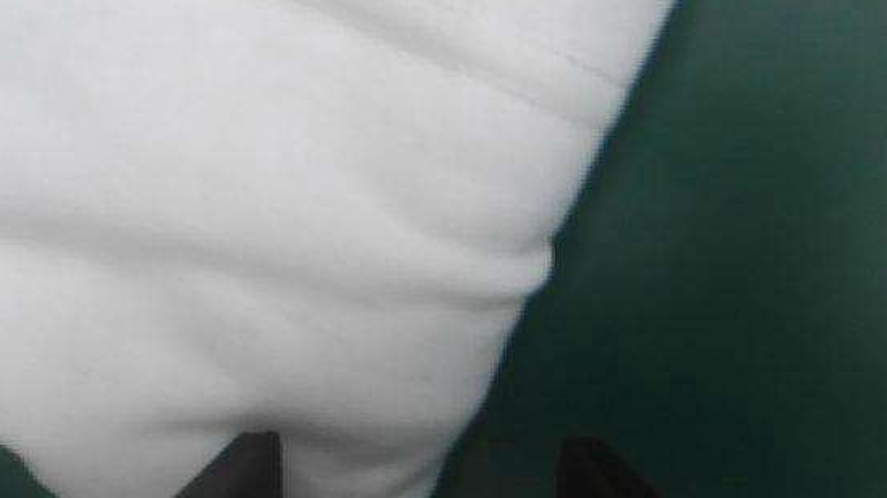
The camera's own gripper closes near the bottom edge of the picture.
Q1. Distance of the white T-shirt seen at [217, 175] from the gripper fingertips? In inches, please.
A1. 2.2in

